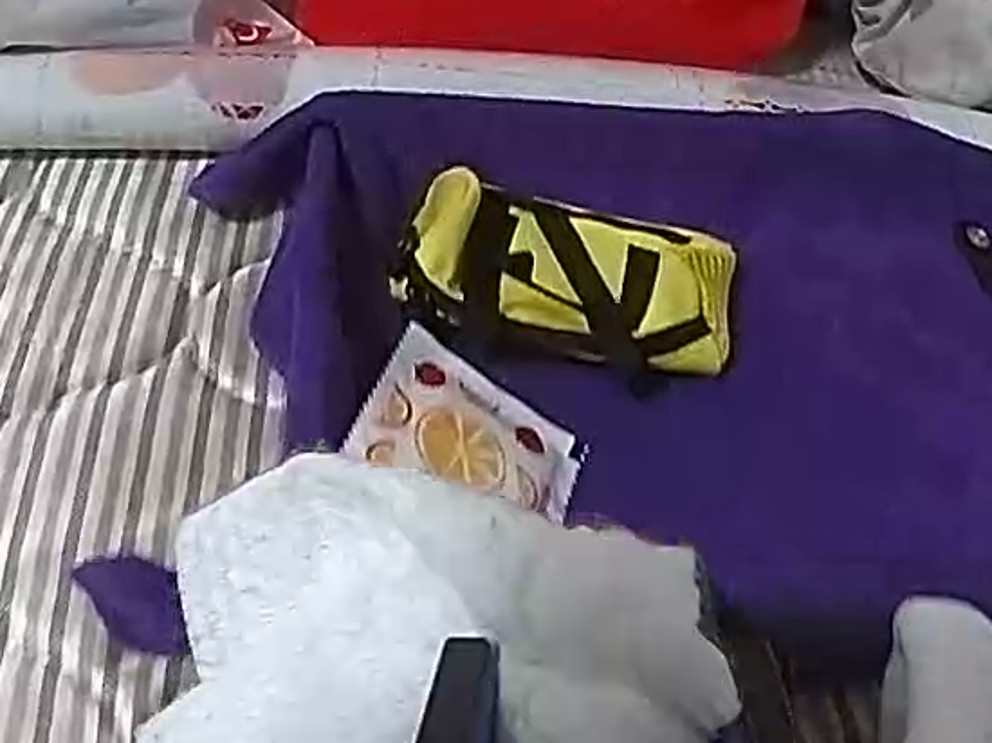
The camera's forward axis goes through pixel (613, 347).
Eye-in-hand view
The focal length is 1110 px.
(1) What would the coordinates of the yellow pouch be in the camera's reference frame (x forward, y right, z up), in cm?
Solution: (33.9, -3.0, 3.6)
